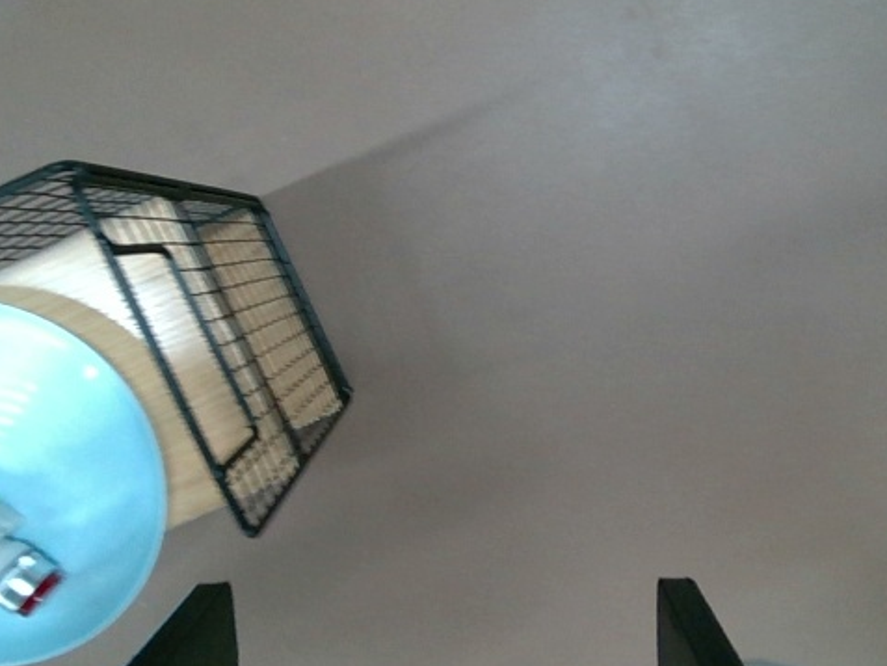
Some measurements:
How far off are the gripper fingertips from the plate near [12, 410]? (in cm) A rough figure will do. Leave out the unit. Answer: 29
